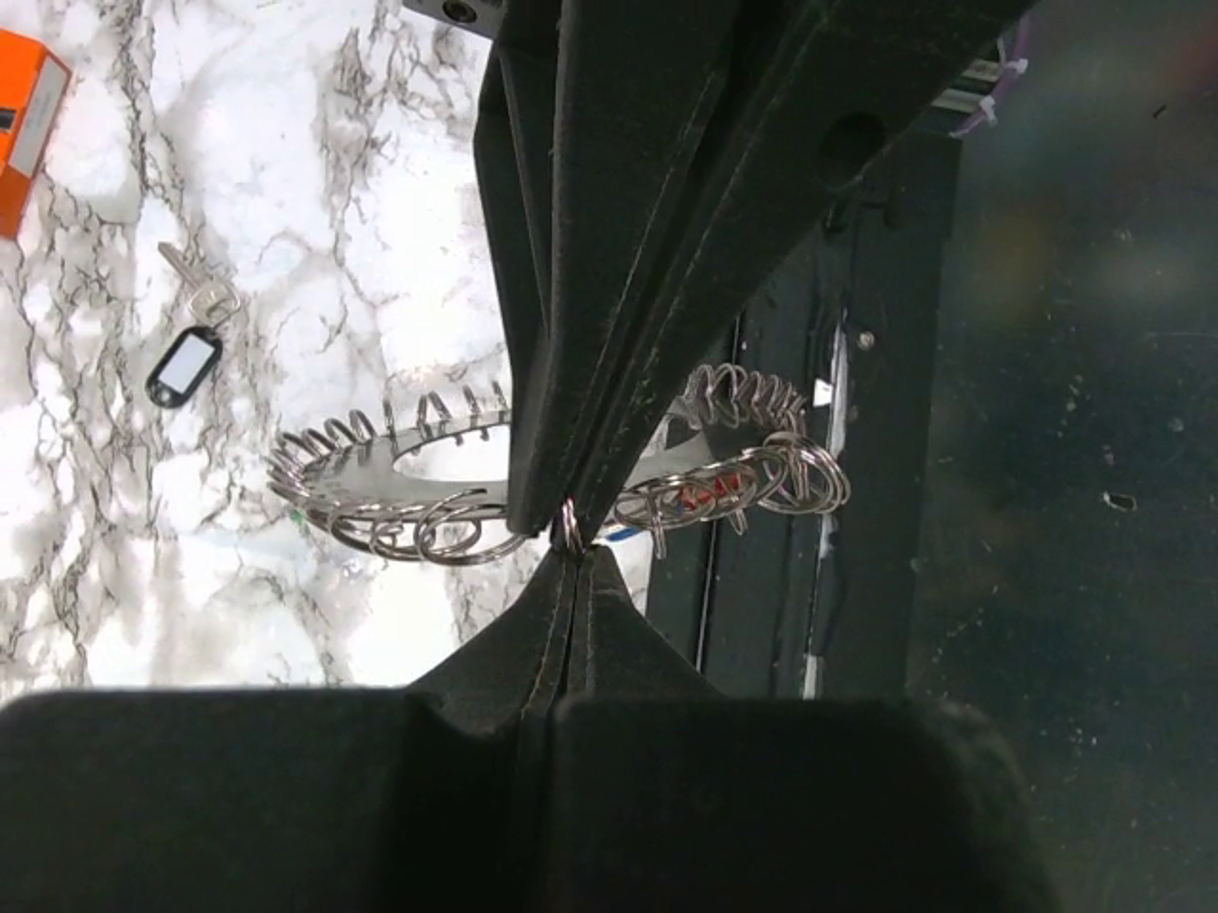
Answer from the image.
The length of the black-rimmed tag is what? Measure in centimeters. A rough figure will do.
Answer:
5 cm
Distance of the black-rimmed tag from the lens? Measure in centimeters. A rough figure will do.
Answer:
40 cm
Across, is the black-rimmed tag bigger than 4.7 cm?
Answer:
no
